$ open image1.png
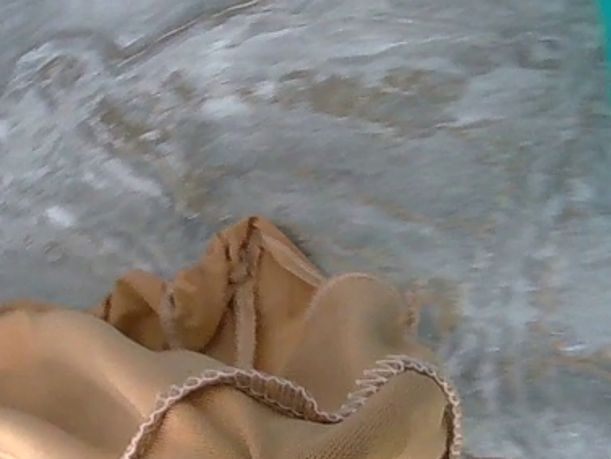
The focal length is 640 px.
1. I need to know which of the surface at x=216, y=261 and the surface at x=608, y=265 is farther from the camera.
surface at x=216, y=261
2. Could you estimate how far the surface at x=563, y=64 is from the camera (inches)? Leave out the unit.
13.9
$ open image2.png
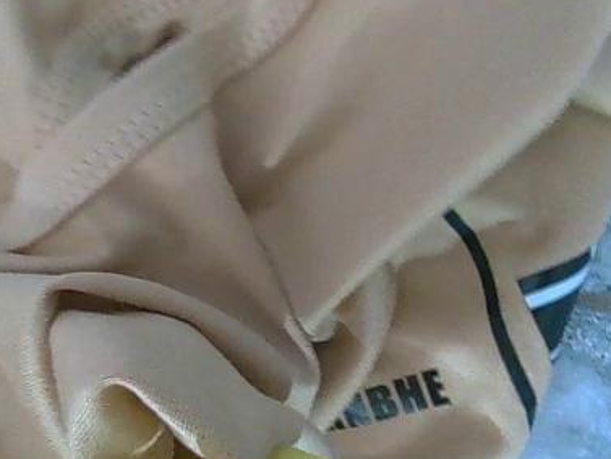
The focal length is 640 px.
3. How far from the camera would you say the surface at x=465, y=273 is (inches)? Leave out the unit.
5.1
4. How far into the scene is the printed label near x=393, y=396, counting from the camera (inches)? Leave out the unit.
5.5
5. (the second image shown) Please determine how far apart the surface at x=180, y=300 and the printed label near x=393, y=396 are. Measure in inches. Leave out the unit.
2.4
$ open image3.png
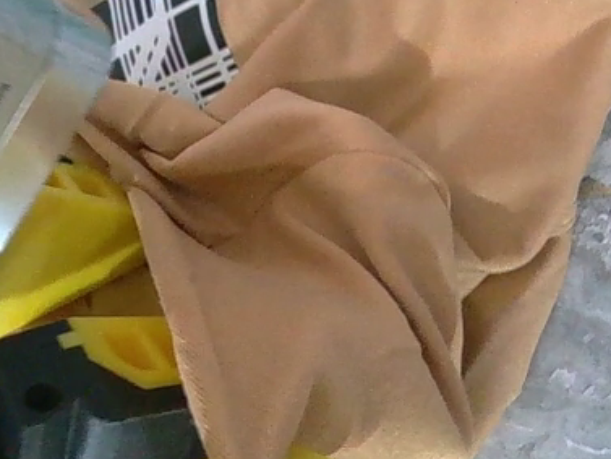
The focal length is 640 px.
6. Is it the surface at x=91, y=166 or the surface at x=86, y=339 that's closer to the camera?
surface at x=86, y=339
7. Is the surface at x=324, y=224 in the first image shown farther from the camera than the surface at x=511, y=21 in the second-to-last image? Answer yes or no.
yes
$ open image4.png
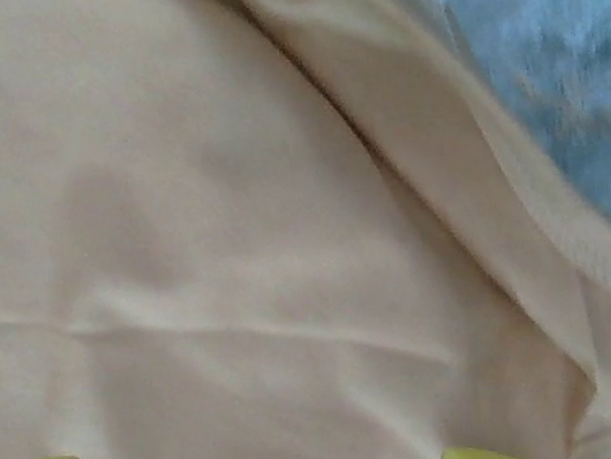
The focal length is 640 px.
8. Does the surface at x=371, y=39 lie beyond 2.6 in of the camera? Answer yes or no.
yes
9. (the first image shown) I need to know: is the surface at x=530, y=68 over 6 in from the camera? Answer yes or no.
yes
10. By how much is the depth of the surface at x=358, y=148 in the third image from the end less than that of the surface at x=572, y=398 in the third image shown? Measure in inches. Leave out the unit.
1.2
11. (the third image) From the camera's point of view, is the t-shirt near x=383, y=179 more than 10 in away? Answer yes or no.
no
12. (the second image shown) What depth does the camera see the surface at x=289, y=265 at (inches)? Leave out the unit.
4.7
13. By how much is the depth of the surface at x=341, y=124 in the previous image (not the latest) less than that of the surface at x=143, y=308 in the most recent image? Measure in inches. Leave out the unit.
1.1
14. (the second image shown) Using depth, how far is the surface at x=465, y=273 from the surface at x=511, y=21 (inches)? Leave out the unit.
1.9
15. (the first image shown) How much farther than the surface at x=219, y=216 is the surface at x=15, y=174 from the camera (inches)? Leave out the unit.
3.3
